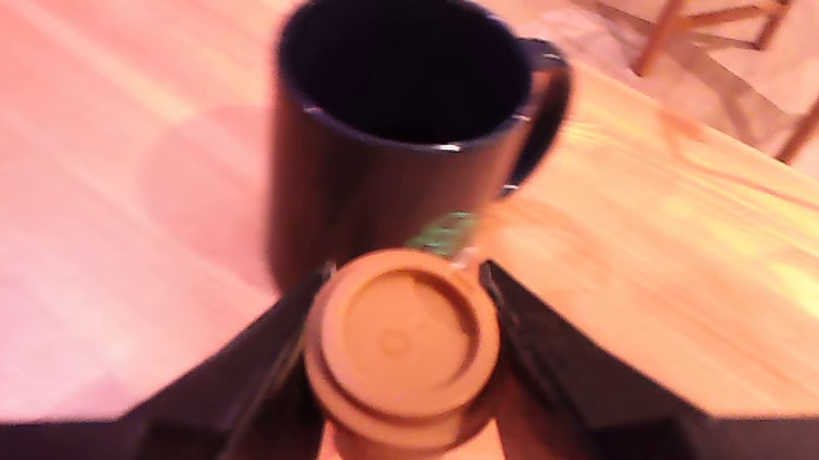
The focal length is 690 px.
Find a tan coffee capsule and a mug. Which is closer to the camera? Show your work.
Tan coffee capsule: at (400, 351), depth ≈ 9.9 cm
Mug: at (418, 111), depth ≈ 26.4 cm
Compare the depths: 9.9 < 26.4
Answer: tan coffee capsule
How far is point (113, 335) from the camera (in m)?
0.233
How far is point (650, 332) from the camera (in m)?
0.263
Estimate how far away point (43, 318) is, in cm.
23.4
